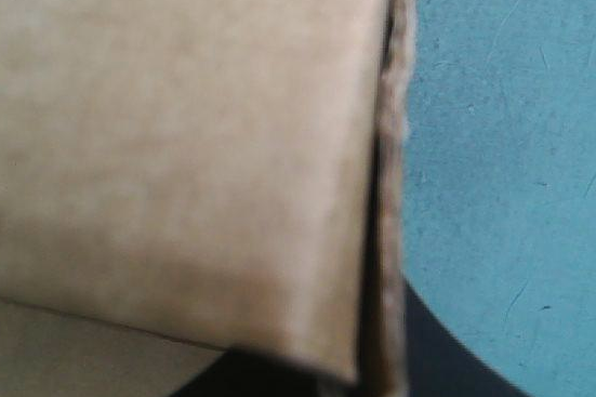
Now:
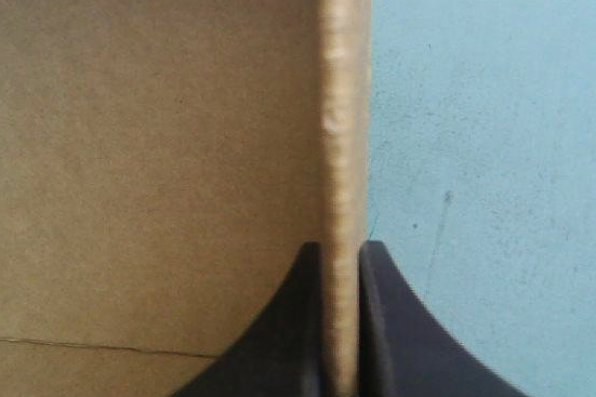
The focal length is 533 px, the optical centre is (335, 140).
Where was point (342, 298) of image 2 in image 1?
moved
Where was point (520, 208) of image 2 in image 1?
out of view
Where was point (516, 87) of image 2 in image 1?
out of view
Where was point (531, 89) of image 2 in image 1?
out of view
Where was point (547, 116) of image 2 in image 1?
out of view
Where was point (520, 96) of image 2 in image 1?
out of view
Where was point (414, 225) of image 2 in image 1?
out of view
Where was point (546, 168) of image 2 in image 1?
out of view
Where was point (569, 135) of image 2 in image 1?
out of view
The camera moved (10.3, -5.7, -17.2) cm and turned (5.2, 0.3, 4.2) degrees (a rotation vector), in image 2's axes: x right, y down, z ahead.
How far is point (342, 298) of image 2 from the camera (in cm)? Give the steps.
In image 1: it moved, so can't triangulate
Depth by eye ≈ 9.2 cm
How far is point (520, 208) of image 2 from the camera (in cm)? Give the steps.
In image 1: out of view, so can't triangulate
Depth by eye ≈ 44.2 cm
